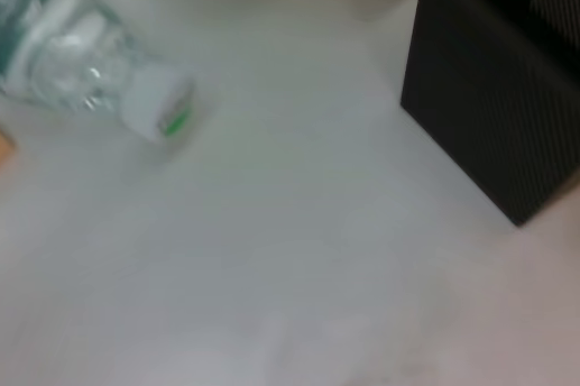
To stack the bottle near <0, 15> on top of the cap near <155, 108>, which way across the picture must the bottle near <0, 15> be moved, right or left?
Right

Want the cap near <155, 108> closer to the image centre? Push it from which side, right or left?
Left

